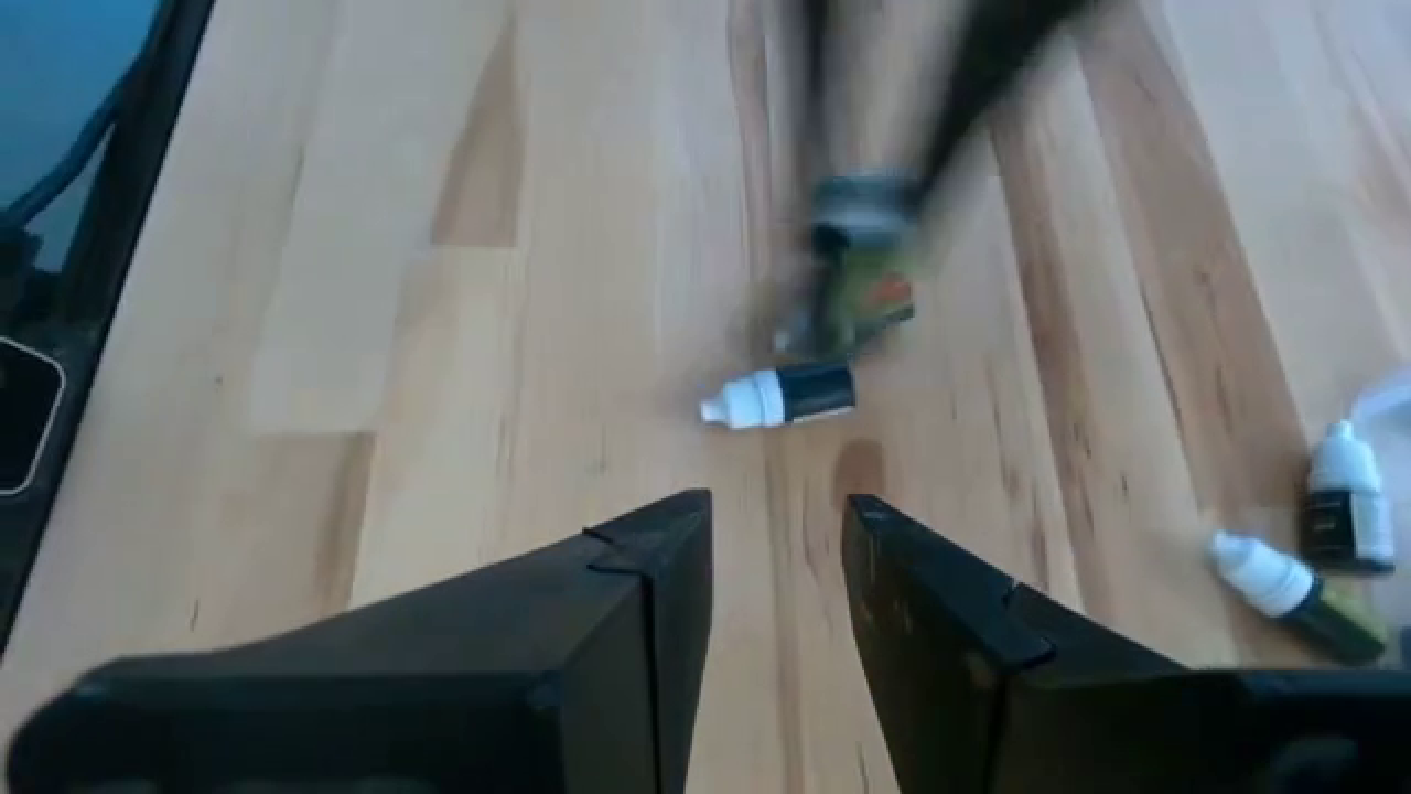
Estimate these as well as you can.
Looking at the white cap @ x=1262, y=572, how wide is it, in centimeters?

It measures about 1.6 centimeters.

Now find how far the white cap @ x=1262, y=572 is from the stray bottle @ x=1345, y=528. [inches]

My estimate is 1.3 inches.

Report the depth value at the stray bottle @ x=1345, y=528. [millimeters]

211 millimeters, roughly.

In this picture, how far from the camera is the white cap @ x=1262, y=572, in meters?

0.205 meters.

